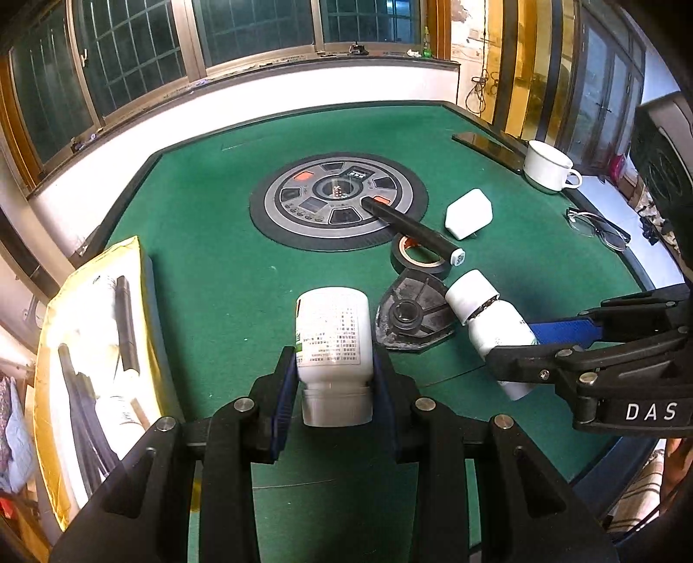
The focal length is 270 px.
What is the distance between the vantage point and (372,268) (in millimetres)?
236

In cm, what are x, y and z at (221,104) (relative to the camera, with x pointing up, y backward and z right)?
(81.8, -92.8, -50.9)

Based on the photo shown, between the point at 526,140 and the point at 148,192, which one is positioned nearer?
the point at 148,192

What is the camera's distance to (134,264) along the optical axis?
23.0cm

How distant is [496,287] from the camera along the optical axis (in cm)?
21.2

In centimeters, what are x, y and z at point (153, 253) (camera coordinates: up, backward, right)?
(3.9, -27.8, -22.5)

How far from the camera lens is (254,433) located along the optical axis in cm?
7.0

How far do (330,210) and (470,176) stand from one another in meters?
0.22

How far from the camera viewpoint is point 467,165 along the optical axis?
34.7 centimetres

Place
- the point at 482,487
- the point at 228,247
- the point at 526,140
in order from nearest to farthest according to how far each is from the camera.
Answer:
the point at 482,487 < the point at 228,247 < the point at 526,140

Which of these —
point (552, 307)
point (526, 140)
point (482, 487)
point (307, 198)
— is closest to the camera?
point (482, 487)

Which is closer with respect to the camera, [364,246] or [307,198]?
[364,246]

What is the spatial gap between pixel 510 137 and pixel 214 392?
0.67m

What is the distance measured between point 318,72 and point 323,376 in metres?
1.29

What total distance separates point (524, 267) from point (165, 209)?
1.569ft

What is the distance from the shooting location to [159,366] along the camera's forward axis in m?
0.15

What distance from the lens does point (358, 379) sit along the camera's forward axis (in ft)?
0.33

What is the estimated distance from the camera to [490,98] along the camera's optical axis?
3.397ft

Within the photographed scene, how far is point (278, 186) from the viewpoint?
332mm

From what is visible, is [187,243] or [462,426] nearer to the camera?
[462,426]

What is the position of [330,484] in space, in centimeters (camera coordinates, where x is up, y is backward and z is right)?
(-12.4, -13.2, -0.2)

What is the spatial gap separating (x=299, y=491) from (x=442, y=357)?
0.447 feet

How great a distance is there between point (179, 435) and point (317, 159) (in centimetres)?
39.2
